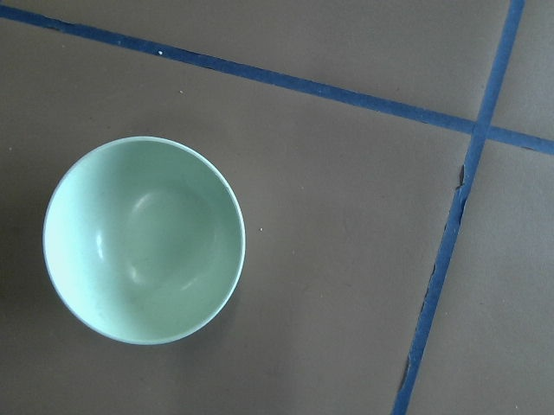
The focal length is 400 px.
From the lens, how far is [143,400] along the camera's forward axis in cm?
31.7

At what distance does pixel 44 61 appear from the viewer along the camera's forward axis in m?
0.318

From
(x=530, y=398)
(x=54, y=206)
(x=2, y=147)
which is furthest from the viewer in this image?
(x=2, y=147)

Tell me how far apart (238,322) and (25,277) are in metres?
0.177

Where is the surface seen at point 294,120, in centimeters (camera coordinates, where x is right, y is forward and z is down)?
(1.3, 30.4, -6.5)

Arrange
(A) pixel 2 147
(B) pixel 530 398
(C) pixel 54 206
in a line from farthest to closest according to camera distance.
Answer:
(A) pixel 2 147
(B) pixel 530 398
(C) pixel 54 206

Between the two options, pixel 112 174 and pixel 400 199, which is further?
pixel 400 199

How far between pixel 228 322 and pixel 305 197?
11.4 centimetres

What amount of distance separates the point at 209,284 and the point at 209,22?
0.199 m

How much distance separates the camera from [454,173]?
29.5 centimetres

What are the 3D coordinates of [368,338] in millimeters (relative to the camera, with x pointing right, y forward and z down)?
(68, 302, 100)

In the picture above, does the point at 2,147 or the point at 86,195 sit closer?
the point at 86,195

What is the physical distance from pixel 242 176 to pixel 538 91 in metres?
0.226

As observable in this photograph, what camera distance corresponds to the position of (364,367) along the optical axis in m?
0.303

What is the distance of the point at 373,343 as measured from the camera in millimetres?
302

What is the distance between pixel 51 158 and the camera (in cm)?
32.0

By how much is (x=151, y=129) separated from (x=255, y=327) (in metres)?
0.174

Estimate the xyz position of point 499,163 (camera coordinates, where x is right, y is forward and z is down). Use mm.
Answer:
(162, 293, -31)

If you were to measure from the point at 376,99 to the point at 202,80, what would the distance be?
13.3cm

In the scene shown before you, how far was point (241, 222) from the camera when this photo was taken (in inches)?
10.04

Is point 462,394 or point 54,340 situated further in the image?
point 54,340

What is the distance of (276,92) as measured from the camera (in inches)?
11.99

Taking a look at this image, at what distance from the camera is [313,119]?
0.993ft
